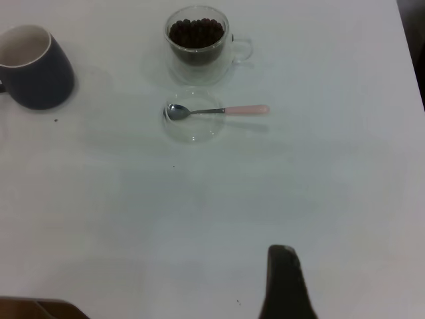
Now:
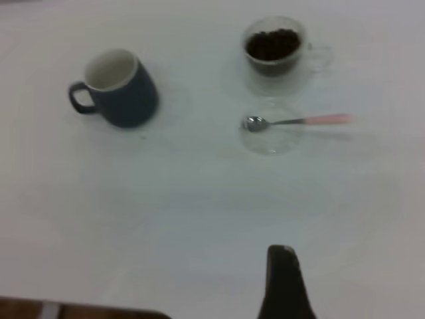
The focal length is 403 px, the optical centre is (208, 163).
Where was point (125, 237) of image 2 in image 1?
[34, 227]
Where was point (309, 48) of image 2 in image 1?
[232, 40]
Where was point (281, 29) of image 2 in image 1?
[205, 19]
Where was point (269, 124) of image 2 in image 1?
[190, 113]
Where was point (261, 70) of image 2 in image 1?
[185, 57]
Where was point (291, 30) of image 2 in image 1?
[214, 20]
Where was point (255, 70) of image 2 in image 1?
[178, 57]
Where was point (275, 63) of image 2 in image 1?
[198, 51]
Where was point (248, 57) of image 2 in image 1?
[171, 44]
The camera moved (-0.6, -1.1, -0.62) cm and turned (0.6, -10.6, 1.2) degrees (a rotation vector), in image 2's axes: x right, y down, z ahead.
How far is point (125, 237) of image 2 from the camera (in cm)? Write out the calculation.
Match in image 1: (34, 227)
Lens distortion: small
Without the rotation = (34, 227) rotated by (-0.6, 10.6, -1.2) degrees = (118, 230)
Disparity in x = 118 - 125 = -7 px, too small to triangulate
Estimated depth ≈ 52.9 cm
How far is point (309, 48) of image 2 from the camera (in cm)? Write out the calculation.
Match in image 1: (232, 40)
Lens distortion: small
Without the rotation = (232, 40) rotated by (-0.6, 10.6, -1.2) degrees = (306, 40)
Disparity in y = 40 - 48 = -8 px, too small to triangulate
Estimated depth ≈ 62.2 cm
